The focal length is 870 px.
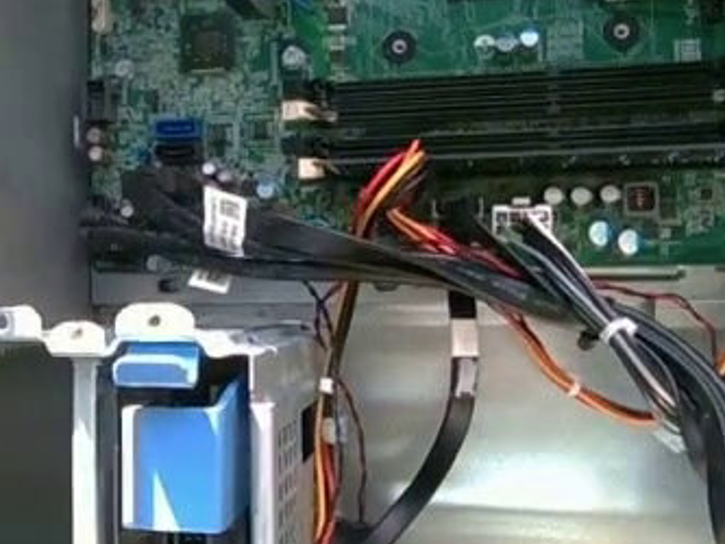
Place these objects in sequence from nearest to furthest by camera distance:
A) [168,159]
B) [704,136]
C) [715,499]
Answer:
[715,499] < [704,136] < [168,159]

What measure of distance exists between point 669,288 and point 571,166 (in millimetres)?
53

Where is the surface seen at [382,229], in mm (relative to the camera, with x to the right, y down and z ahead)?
(5, -13, 278)

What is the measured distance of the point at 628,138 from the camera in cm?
29.9

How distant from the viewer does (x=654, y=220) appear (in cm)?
30.6

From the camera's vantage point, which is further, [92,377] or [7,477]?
[7,477]

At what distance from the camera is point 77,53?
0.316 m

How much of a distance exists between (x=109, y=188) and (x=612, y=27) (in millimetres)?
189

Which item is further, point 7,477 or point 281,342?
point 7,477

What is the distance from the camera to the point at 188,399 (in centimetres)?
18.8

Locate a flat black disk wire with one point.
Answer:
(419, 477)

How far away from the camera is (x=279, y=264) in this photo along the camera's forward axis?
0.835ft

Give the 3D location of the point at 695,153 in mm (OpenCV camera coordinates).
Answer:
(105, -38, 295)

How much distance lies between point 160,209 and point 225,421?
0.329 feet

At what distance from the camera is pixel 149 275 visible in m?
0.333

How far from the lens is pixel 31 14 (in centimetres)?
27.7

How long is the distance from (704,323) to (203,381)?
19.3 centimetres

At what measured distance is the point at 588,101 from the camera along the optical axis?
30.5 cm
